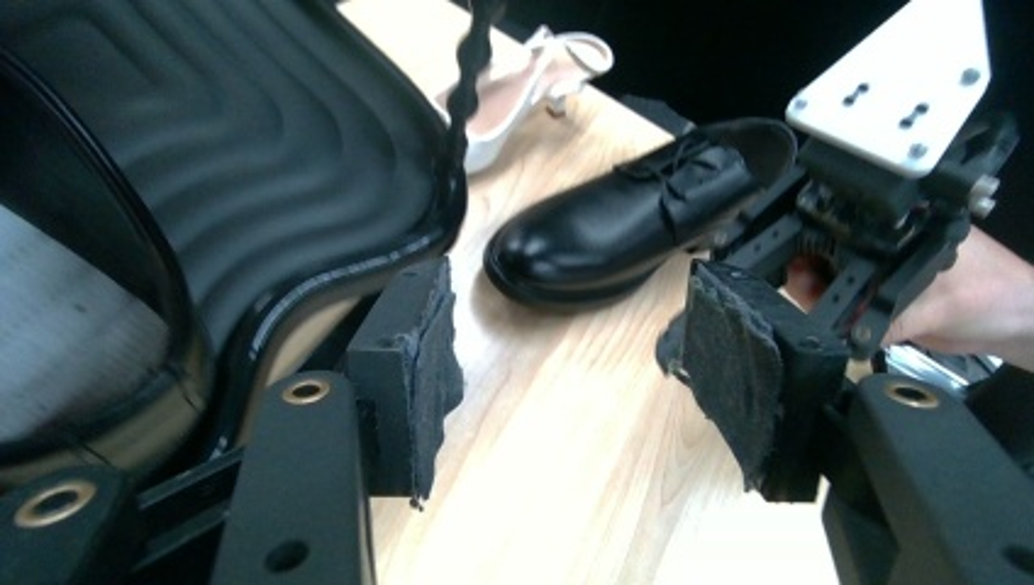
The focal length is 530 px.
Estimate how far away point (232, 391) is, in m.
0.202
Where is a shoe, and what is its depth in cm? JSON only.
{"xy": [579, 249], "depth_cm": 36.6}
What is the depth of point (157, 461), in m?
0.187
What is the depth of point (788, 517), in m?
0.354
